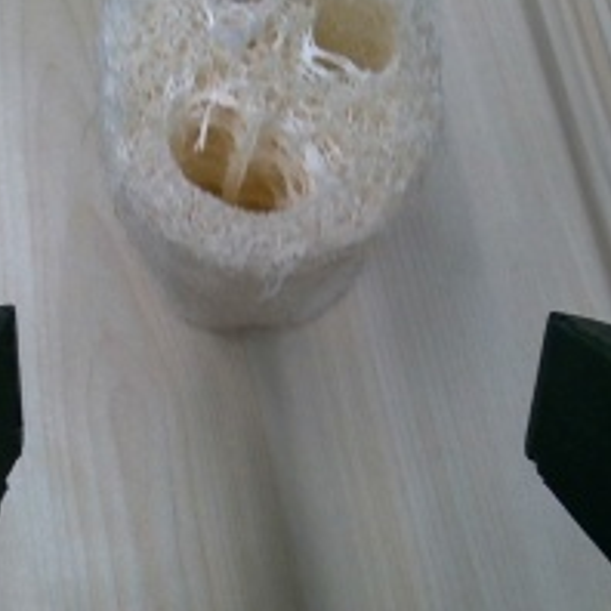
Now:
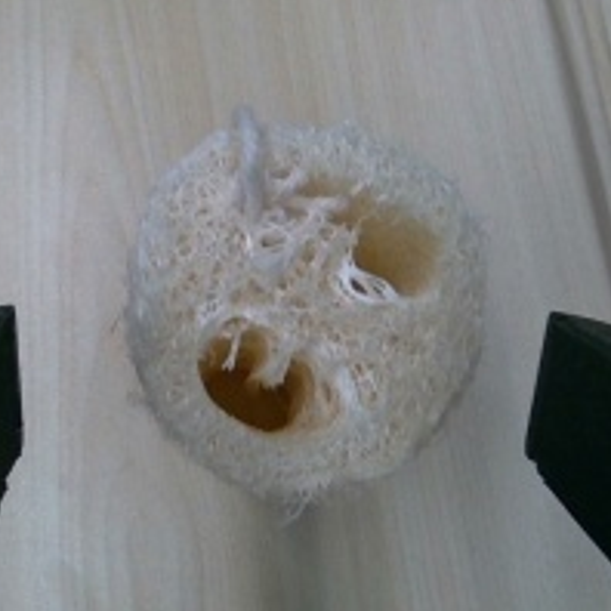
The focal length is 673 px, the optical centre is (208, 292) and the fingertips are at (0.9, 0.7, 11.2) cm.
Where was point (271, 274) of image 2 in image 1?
[234, 45]
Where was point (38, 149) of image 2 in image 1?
out of view
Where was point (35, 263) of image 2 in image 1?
[0, 148]
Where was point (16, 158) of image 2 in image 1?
out of view
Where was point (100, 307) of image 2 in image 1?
[69, 190]
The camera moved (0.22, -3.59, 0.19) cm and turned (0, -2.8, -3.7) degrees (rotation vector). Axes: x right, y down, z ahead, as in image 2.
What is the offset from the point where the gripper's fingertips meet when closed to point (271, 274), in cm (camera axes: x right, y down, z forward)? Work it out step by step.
Match in image 1: (234, 45)
Lens distortion: small
Corrected for the turn = (234, 45) rotated by (0, 2.8, 3.7) degrees = (283, 47)
Disparity in y = 47 − 274 = -227 px
Pixels from centre = 47 − 292 = -245 px
Depth = (focal length × move down − pixels from centre × move ahead) / disparity = (673 × (-3.59) − (-245) × 0.19) / (-227) = (-2416.07 − (-46.55)) / (-227) = -2369.52 / (-227) = 10.4 cm
Right of the camera = (x − centre x) × depth / focal length = (271 − 208) × 10.4 / 673 = 1.0 cm
Down from the camera = (y − centre y) × depth / focal length = (274 − 292) × 10.4 / 673 = -0.3 cm
Offset = (right, down, depth) − fingertips = (1.0, -0.3, 10.4) − (0.9, 0.7, 11.2) = (0.1, -1.0, -0.8) cm
Is that point where the fingertips would close? maybe
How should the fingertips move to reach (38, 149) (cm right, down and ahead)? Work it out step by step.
Match in image 1: out of view, so can't triangulate
Depth ≈ 19.9 cm
Right of the camera = (x − centre x) × depth / focal length = (38 − 208) × 19.9 / 673 = -5.0 cm
Down from the camera = (y − centre y) × depth / focal length = (149 − 292) × 19.9 / 673 = -4.2 cm
Offset = (right, down, depth) − fingertips = (-5.0, -4.2, 19.9) − (0.9, 0.7, 11.2) = (-5.9, -4.9, 8.7) cm
Is that point where the fingertips would close? no
